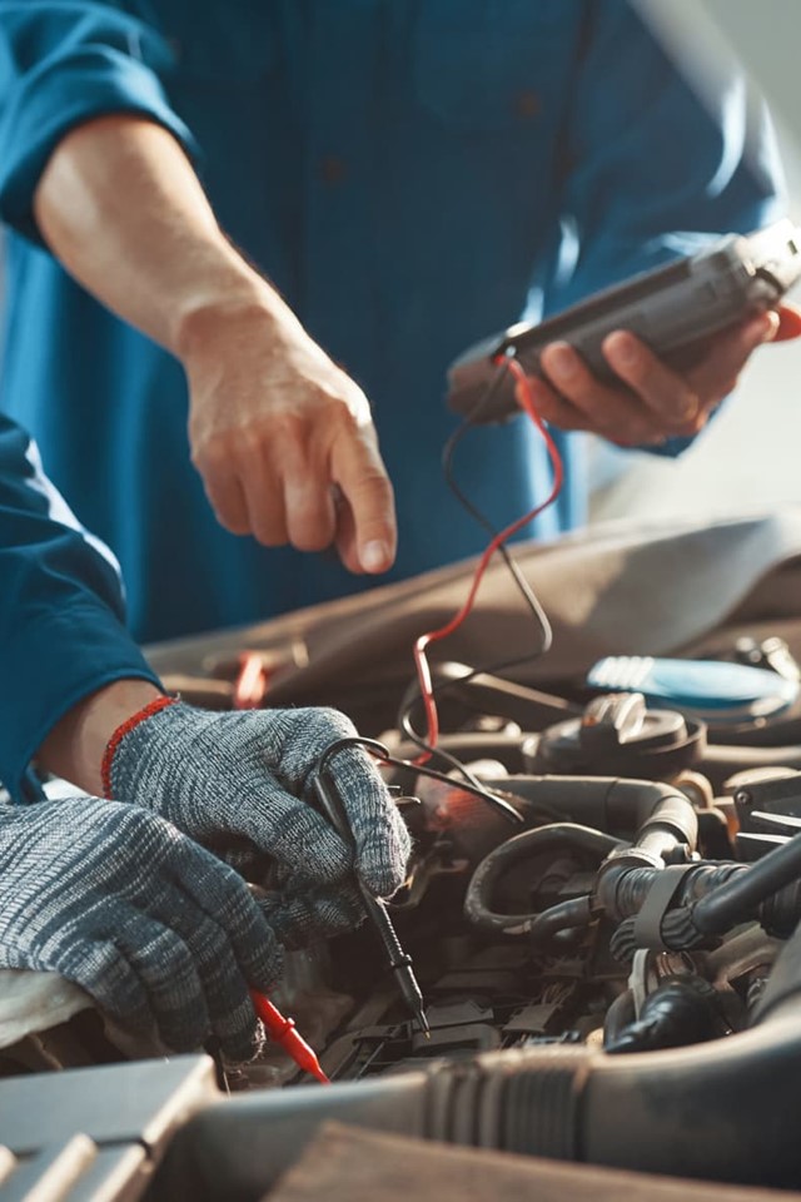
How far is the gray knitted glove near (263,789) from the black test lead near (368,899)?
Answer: 8.3cm.
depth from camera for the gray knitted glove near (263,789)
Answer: 107.4cm.
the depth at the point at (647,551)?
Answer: 157.1cm.
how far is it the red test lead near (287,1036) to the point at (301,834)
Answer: 10.6cm.
